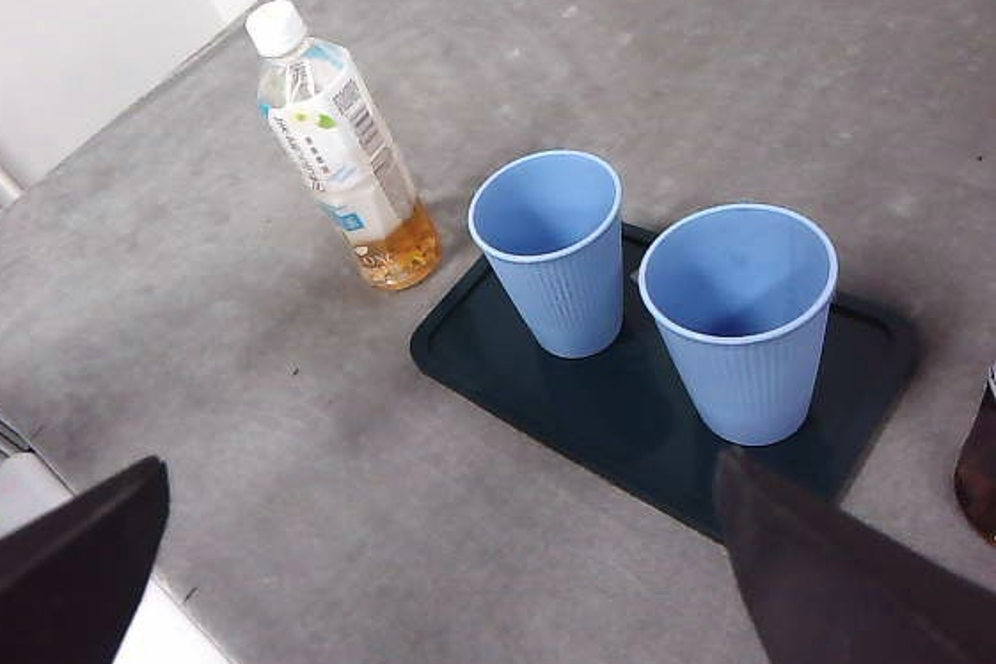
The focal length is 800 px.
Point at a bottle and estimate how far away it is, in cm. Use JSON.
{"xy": [315, 103], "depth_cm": 46.8}
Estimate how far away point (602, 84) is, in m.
0.65
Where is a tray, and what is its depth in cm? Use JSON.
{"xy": [615, 409], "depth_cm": 45.5}
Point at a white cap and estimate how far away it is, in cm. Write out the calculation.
Position in the image: (276, 27)
Endpoints: (263, 4), (289, 51)
Size in pixels = √((289 - 263)² + (51 - 4)²) = 54 px
Real size ≈ 3.0 cm
Distance from the camera = focal length × real size / size in pixels = 800 × 3.0 / 54 = 44.4 cm
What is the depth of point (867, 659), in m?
0.09
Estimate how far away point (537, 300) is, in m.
0.44
